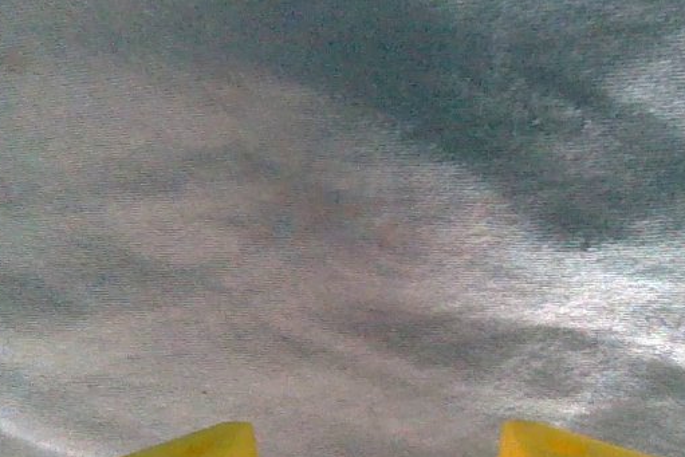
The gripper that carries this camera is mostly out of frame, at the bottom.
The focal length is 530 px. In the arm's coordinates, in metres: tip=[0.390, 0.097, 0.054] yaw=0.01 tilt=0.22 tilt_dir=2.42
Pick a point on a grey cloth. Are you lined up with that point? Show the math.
Grey cloth: at (376, 193)
Where the gripper would land: (402, 336)
Offset right in the image: about -0.006 m
Offset up in the image: about 0.037 m
Image right, in the arm's axes = (cos(yaw), sin(yaw)) = (cos(0.01), sin(0.01)) = (1.000, 0.010)
Image up, in the arm's axes = (-sin(yaw), cos(yaw)) = (-0.010, 1.000)
Move = offset right * image right + offset up * image up = -0.006 * (1.000, 0.010) + 0.037 * (-0.010, 1.000) = (-0.006, 0.037) m
New position = tip + move = (0.390, 0.097) + (-0.006, 0.037) = (0.384, 0.134) m
Length of the move = sqrt((-0.006)^2 + 0.037^2) = 0.037 m
Lined up (within 0.02 m)? 0.037 >= 0.02, so no
